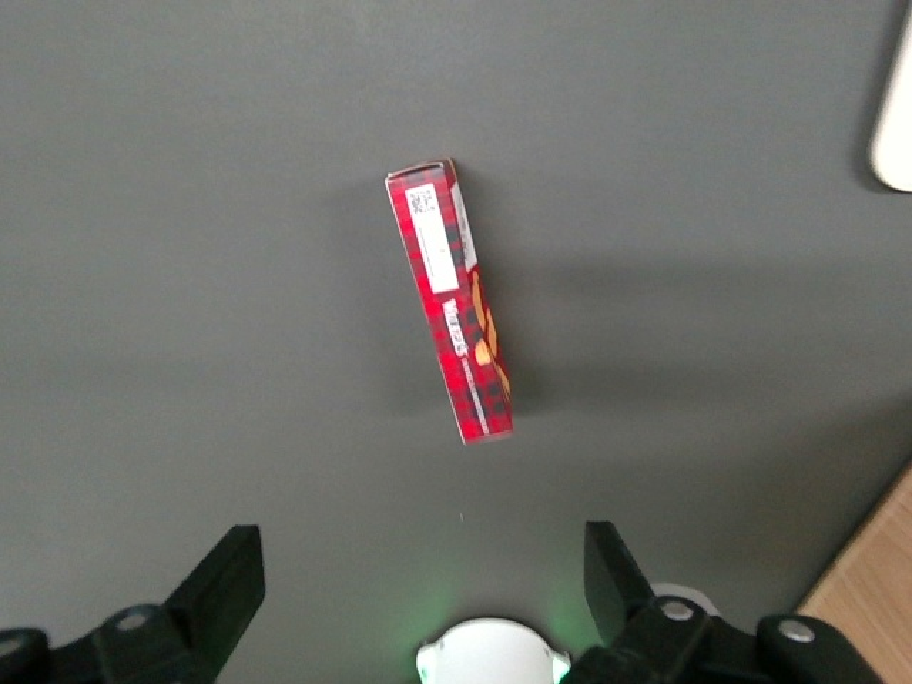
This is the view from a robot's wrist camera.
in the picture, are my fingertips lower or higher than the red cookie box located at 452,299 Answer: In the picture, the fingertips appear lower than the red cookie box located at 452,299.
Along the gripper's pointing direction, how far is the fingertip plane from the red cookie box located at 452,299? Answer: 9.7 inches.
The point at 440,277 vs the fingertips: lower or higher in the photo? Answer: In the photo, the point at 440,277 appears higher than the fingertips.
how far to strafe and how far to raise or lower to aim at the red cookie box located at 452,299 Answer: It needs 0.3 inches right and 1.9 inches up.
